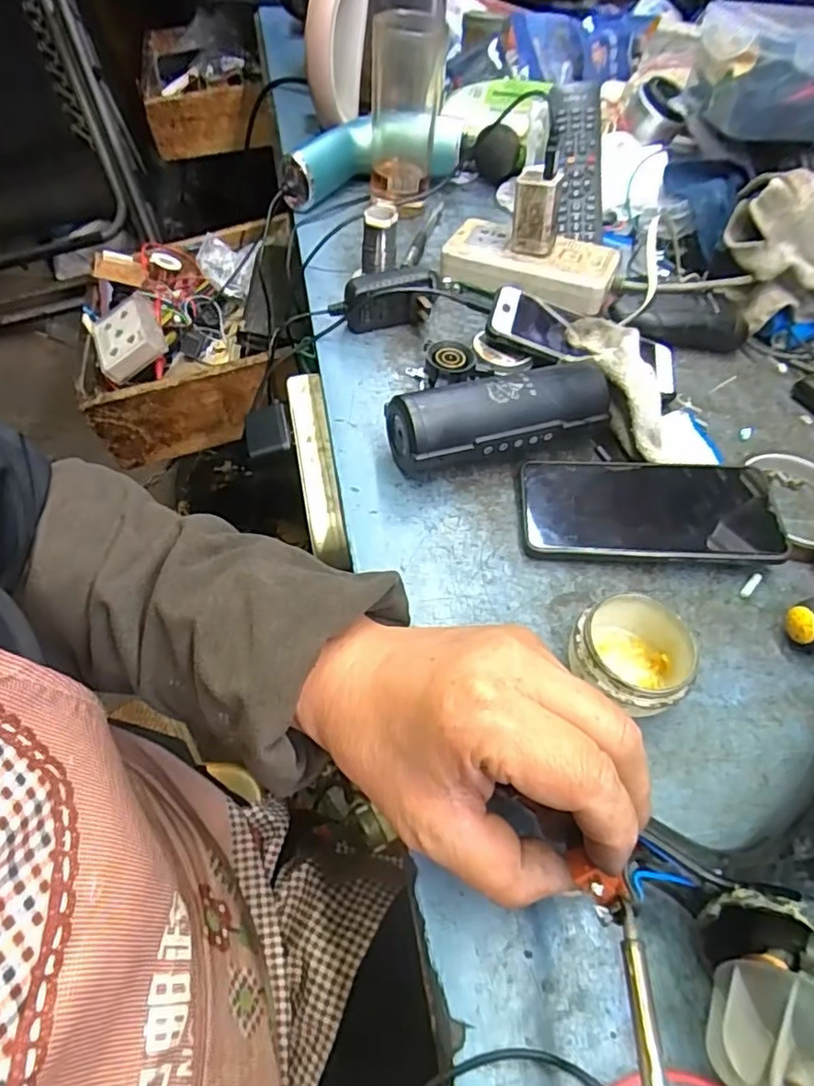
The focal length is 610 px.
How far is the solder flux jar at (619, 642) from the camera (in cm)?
33.2
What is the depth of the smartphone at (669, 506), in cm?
40.2
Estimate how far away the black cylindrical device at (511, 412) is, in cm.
42.0
